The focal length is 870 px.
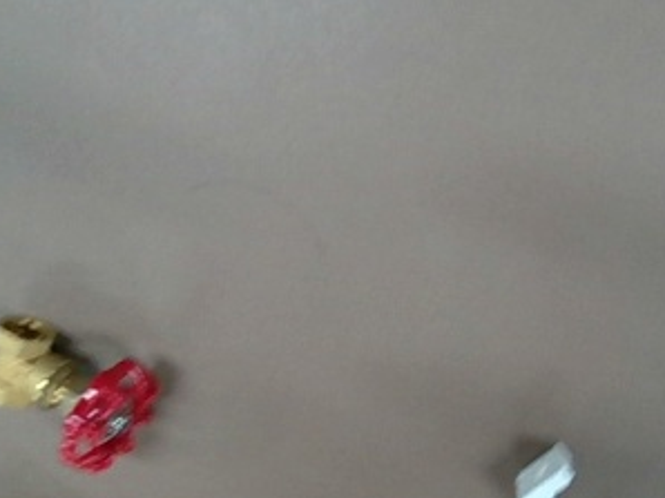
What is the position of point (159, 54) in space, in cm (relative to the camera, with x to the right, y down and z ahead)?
(-7.0, -7.9, 36.6)

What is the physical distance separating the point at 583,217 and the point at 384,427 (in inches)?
4.99

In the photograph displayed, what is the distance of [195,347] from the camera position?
38.9 cm

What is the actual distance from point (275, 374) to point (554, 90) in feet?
0.558

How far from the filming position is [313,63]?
14.10 inches

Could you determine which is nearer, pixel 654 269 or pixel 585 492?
pixel 654 269

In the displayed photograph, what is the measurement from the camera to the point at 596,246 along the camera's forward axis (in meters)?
0.355

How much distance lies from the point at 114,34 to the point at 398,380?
0.188 m

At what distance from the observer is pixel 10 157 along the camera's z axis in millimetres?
384

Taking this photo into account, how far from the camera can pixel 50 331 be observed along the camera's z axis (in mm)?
391

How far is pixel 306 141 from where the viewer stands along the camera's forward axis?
1.196ft

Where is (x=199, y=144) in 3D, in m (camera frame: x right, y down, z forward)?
(-0.055, -0.044, 0.371)

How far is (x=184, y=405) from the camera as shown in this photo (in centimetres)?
39.5

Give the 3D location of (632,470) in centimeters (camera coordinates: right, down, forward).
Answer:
(13.4, 9.8, 37.1)

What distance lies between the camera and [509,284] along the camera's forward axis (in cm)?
36.3

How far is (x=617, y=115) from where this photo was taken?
344 millimetres

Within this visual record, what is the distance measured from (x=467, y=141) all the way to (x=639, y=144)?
0.070 m

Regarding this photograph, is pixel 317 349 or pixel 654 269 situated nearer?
pixel 654 269

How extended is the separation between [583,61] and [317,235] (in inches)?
5.12

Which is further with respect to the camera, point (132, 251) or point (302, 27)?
point (132, 251)
